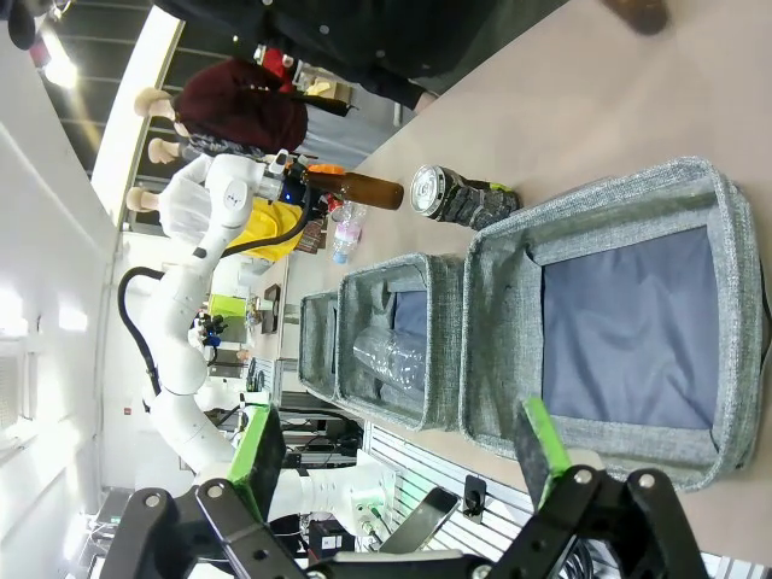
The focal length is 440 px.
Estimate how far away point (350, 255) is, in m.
1.039
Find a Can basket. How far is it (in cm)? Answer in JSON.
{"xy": [738, 327], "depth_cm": 19.9}
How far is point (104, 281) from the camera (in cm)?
470.3
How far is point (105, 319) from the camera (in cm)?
485.9
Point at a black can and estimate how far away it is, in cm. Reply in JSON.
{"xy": [454, 196], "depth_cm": 45.6}
